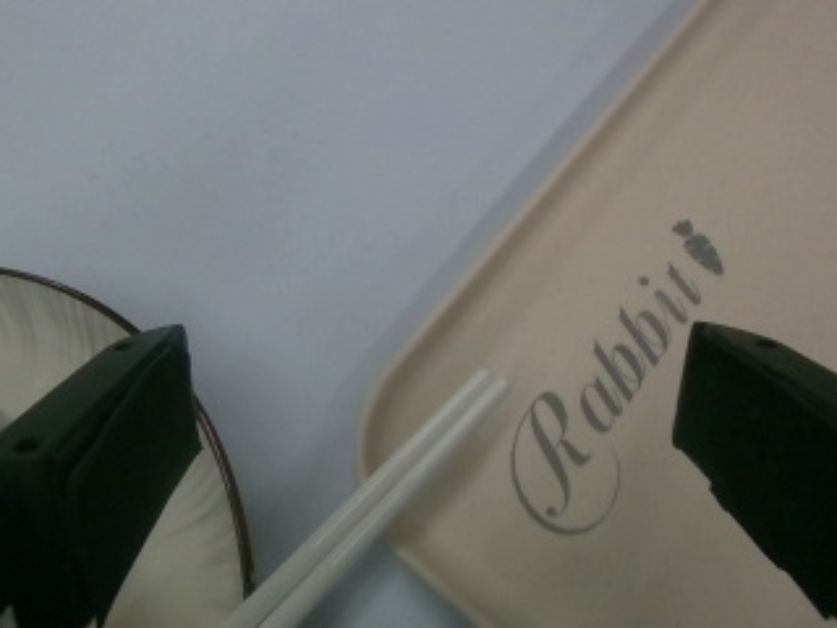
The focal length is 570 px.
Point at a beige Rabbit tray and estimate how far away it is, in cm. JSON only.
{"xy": [736, 213], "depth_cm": 17.8}
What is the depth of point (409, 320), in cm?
17.5
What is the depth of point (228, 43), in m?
0.216
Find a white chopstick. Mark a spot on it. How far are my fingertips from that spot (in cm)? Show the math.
Where the fingertips would meet: at (428, 351), depth ≈ 11.4 cm
White chopstick: at (283, 597), depth ≈ 14.8 cm
Forward = object depth - fingertip depth = 14.8 - 11.4 = 3.4 cm
Right of the fingertips ≈ -3.5 cm
Down from the fingertips ≈ 6.7 cm
Total distance = √(forward² + right² + down²) = √(3.4² + (-3.5)² + 6.7²) = 8.3 cm
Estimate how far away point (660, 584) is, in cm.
14.2
